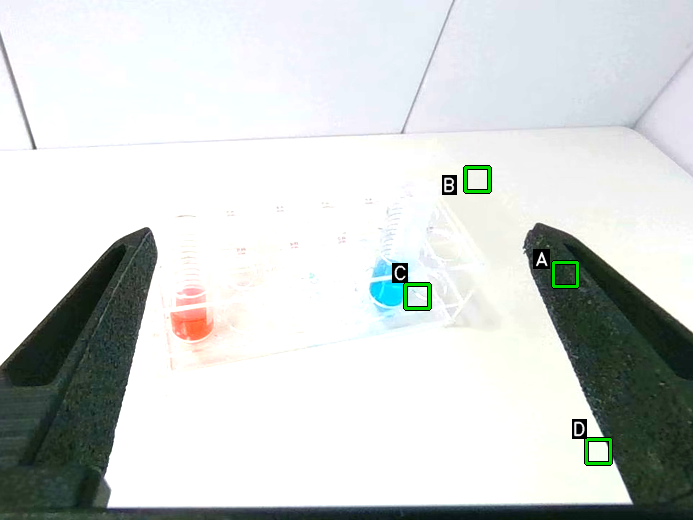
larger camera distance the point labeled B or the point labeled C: point labeled B
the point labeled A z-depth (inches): 4.1
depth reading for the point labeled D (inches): 14.6
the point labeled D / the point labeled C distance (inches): 7.1
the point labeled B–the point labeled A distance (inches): 19.0
